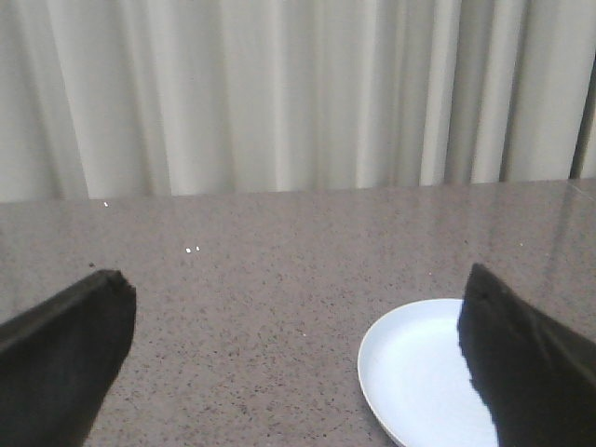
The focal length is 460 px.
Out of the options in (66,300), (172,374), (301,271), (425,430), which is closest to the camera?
(66,300)

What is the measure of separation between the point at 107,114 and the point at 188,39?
0.172 meters

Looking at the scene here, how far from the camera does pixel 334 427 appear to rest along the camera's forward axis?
342mm

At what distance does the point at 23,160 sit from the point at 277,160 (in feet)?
1.314

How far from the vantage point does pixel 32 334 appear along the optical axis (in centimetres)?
6.9

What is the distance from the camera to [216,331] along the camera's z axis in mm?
444

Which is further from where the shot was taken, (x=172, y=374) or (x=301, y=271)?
(x=301, y=271)

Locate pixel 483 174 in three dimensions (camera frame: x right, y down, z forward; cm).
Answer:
(30.3, -4.6, 75.3)

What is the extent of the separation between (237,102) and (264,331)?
1.279ft

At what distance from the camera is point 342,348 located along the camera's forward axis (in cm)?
41.7

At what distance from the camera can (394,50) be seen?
0.680 m

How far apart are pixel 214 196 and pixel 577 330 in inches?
20.47

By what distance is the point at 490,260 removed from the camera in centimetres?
53.7

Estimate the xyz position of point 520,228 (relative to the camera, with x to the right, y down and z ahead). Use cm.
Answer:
(29.0, 3.4, 60.3)

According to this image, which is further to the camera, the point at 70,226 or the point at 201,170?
the point at 201,170

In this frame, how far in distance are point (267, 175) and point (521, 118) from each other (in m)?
0.418

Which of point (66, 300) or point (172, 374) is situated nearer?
point (66, 300)

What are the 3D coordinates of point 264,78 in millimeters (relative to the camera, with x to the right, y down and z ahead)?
(-51, -186, 685)

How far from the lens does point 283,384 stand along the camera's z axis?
1.250 feet

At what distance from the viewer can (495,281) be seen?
0.289ft

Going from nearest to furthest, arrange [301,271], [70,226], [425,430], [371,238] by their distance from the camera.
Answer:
[425,430], [301,271], [371,238], [70,226]

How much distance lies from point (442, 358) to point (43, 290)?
431 millimetres

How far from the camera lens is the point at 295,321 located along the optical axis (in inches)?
17.78
